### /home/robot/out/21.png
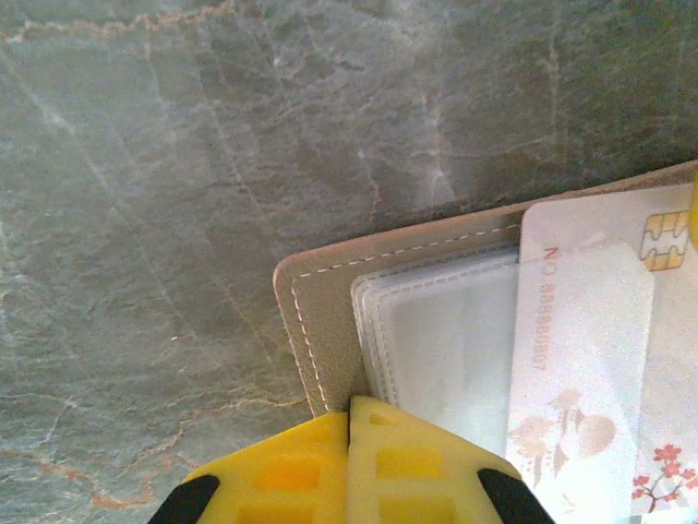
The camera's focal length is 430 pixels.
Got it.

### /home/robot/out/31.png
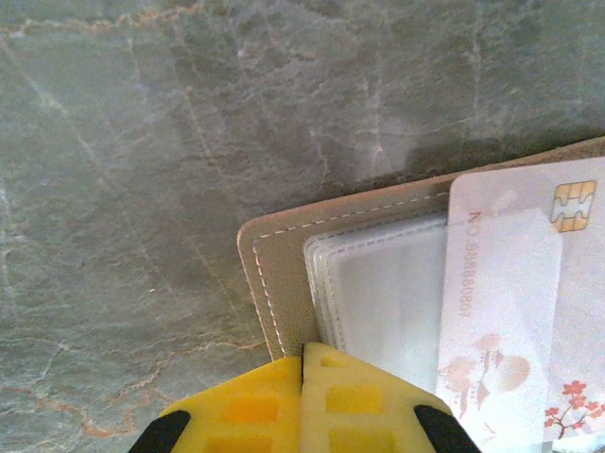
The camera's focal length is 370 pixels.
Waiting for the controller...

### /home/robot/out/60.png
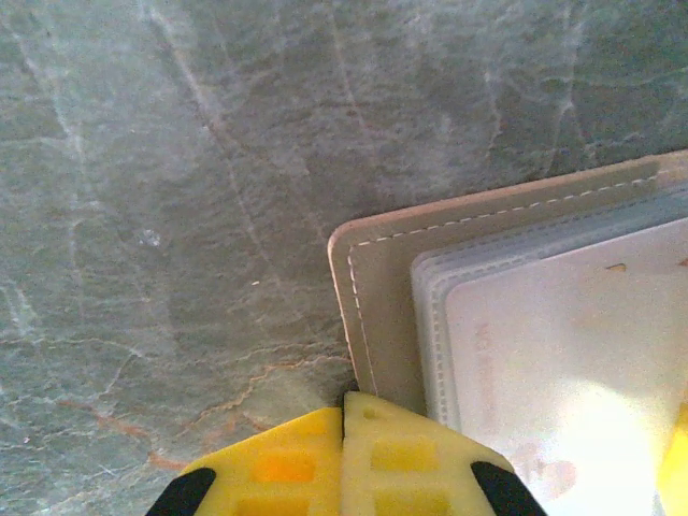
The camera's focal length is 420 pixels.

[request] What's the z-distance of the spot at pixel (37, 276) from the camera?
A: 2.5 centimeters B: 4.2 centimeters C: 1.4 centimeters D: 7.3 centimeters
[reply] D
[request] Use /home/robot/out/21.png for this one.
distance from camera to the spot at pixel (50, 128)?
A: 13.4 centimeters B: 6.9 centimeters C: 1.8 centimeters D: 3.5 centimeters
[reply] B
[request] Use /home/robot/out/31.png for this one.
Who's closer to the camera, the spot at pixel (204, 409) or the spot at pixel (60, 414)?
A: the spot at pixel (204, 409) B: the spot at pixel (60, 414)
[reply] A
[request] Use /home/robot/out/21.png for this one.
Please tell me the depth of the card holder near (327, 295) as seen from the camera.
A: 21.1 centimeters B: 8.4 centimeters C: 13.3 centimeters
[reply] B
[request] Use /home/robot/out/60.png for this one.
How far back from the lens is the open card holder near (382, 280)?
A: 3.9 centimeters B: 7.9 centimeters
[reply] B
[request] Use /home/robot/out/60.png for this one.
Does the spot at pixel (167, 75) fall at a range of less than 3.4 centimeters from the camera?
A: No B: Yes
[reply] A
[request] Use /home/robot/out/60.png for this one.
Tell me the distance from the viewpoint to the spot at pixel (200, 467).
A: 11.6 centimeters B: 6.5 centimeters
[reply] B
